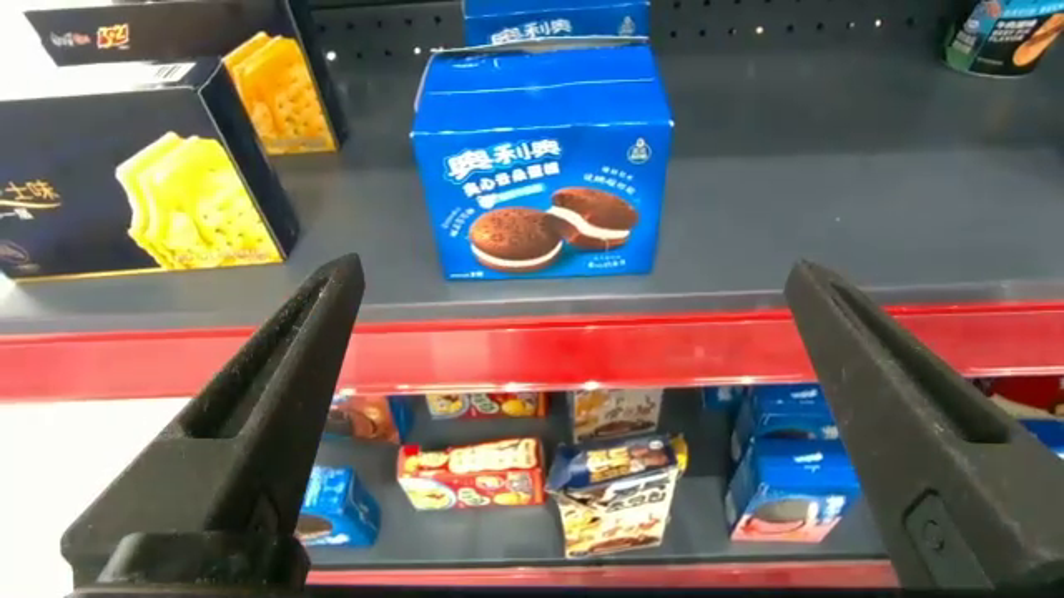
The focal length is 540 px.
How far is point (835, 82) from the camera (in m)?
0.386
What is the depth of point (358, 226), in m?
0.303
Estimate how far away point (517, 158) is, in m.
0.220
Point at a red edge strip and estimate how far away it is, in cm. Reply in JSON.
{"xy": [999, 339], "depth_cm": 26.2}
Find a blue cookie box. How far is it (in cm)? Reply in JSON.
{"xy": [526, 130], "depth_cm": 21.1}
